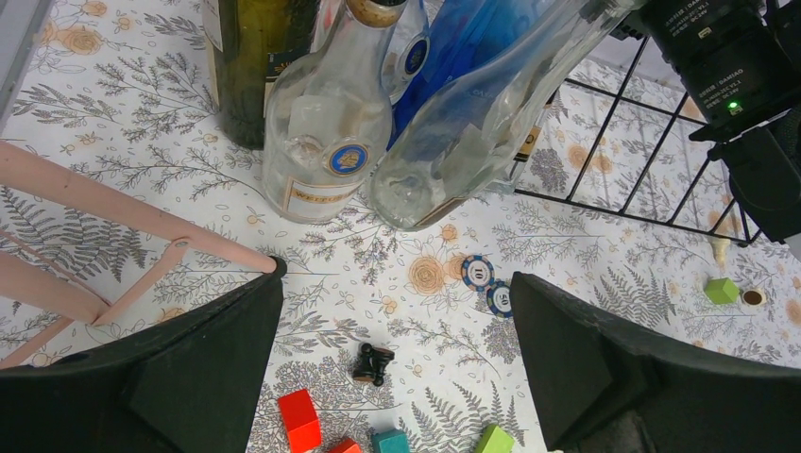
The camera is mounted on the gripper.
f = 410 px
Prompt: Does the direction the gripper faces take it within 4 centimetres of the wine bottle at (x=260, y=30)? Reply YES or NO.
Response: NO.

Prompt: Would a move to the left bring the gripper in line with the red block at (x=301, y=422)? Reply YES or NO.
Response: YES.

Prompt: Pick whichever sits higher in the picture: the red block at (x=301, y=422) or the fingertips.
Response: The fingertips.

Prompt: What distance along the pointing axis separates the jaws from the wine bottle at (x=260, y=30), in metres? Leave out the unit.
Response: 0.175

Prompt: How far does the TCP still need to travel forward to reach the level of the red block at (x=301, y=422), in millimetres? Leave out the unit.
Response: 9

